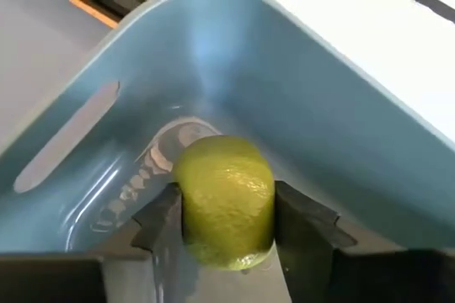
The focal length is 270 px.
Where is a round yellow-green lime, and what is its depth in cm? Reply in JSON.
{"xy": [223, 177], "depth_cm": 9.3}
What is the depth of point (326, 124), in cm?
11.5
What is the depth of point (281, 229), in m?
0.089
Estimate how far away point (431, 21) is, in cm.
20.9
